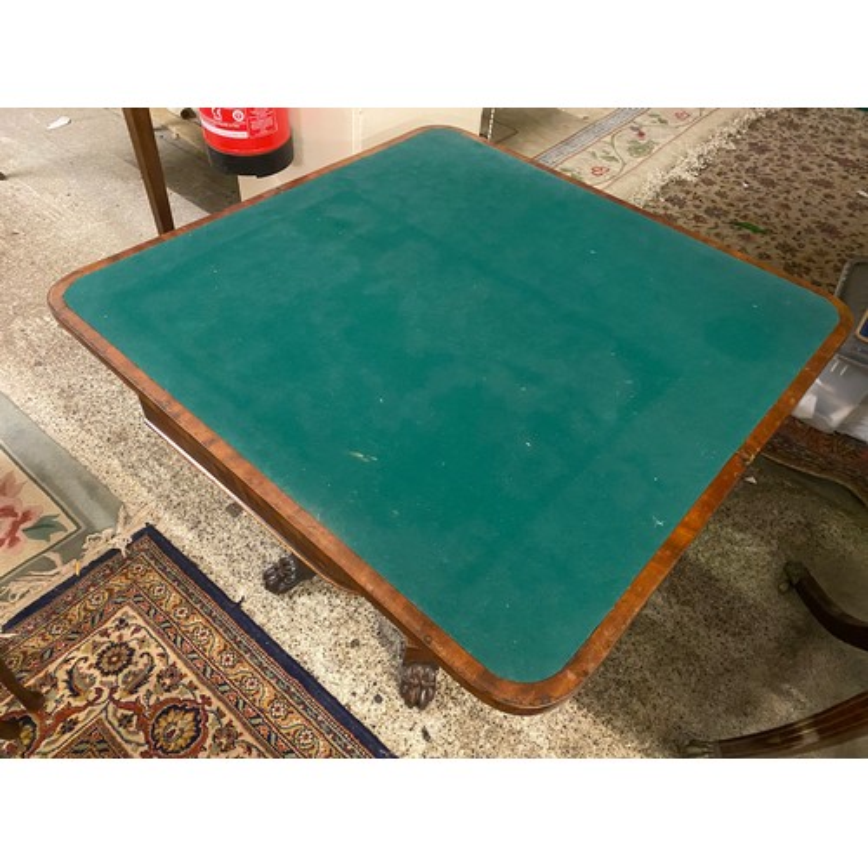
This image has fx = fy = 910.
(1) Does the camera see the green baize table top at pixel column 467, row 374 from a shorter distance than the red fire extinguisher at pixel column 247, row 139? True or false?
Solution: True.
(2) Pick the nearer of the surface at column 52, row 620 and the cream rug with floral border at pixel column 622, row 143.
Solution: The surface at column 52, row 620 is closer.
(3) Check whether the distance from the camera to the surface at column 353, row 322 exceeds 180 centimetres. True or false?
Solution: False.
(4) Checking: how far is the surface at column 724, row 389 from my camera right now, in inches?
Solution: Close to 41.6 inches.
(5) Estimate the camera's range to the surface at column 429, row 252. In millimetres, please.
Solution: It's 1164 millimetres away.
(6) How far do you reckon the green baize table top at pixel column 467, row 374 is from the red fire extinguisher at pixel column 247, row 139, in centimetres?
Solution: Around 77.3 centimetres, point to point.
